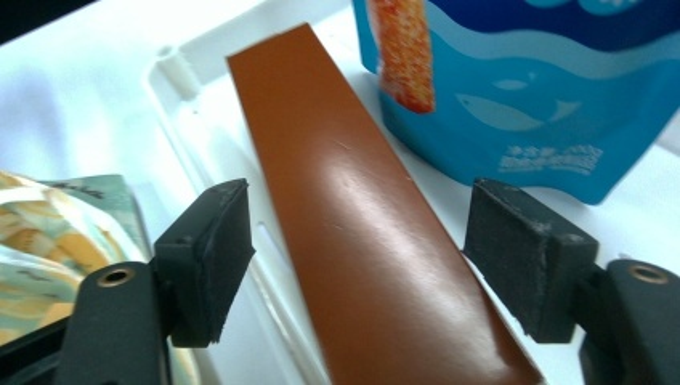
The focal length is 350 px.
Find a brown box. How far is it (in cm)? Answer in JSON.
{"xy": [377, 241], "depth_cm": 11.3}
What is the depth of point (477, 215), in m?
0.09
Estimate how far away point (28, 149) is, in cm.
26.9
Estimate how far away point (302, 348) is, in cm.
14.7
